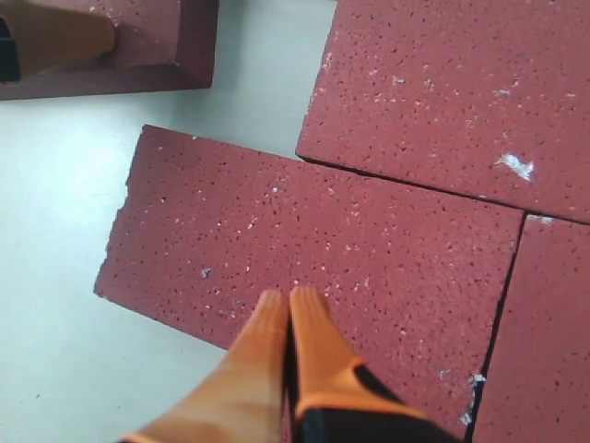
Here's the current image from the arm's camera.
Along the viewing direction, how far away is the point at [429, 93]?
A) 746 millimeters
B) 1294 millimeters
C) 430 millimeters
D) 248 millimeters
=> D
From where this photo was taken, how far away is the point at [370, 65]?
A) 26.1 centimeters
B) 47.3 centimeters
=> A
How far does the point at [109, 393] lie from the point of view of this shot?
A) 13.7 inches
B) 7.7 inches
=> A
